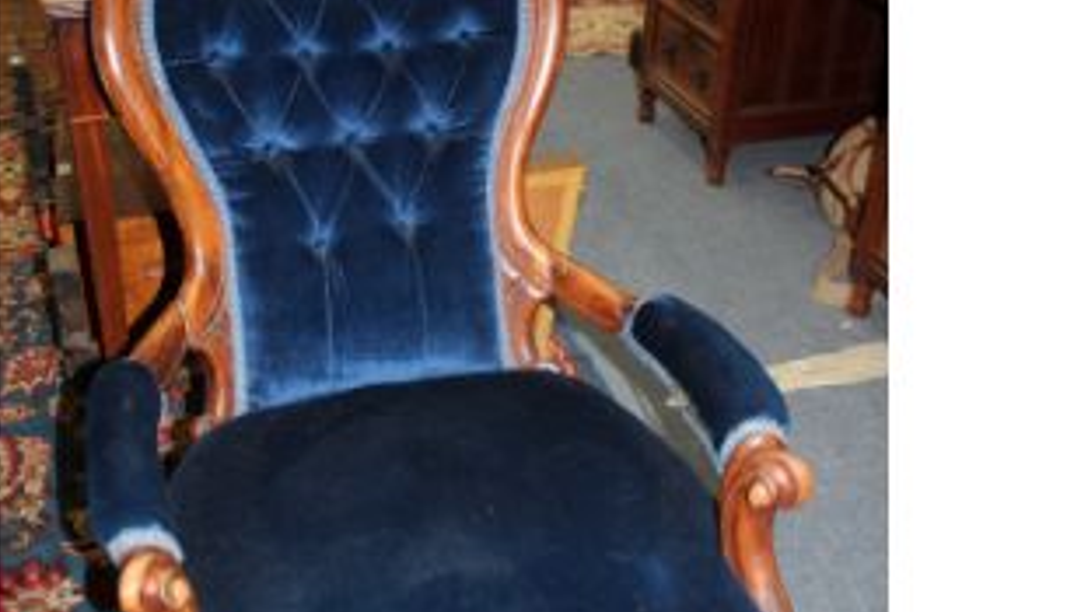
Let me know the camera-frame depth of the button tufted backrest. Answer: Approximately 1.74 meters
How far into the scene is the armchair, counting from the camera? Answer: Approximately 1.73 meters
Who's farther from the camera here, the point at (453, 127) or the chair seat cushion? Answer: The point at (453, 127)
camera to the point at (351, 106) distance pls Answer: Approximately 1.74 meters
